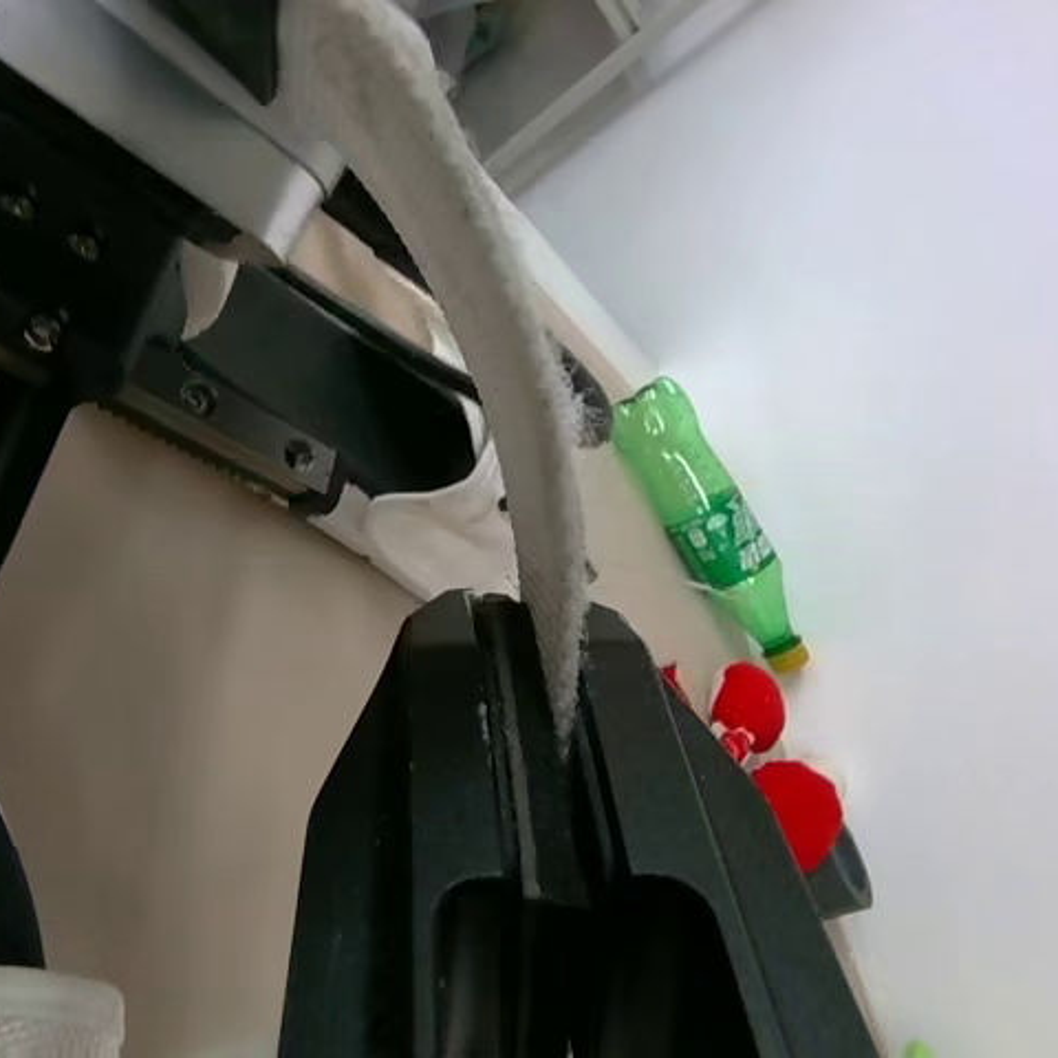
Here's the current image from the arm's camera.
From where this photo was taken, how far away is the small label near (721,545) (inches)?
24.4 in
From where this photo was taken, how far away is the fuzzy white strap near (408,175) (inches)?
2.6 in
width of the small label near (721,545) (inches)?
2.3 in
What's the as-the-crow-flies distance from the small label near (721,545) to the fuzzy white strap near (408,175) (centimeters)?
59.1 cm
